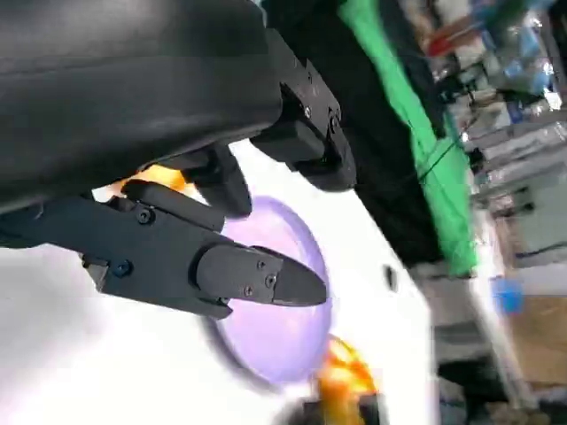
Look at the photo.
In terms of distance to the camera, between the point at column 371, row 261 and the point at column 431, row 101 the larger belongs to the point at column 431, row 101.
The vector from the point at column 431, row 101 to the point at column 512, row 41 has a length of 29.6 cm.
Judging by eye, the point at column 386, row 46 is 88.4 cm from the camera.
